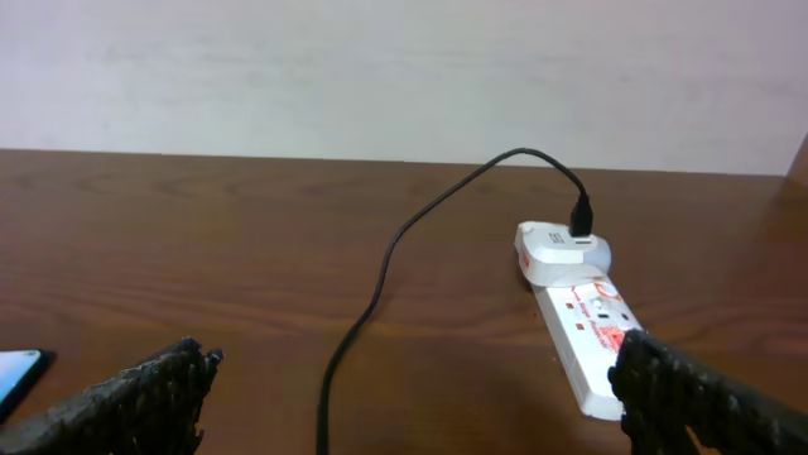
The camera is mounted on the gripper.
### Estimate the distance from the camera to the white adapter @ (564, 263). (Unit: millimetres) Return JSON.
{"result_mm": 329}

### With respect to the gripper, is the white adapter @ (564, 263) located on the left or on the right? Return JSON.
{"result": "right"}

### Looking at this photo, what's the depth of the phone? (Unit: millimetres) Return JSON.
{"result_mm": 287}

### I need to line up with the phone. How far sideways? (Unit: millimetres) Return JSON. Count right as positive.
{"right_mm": -267}

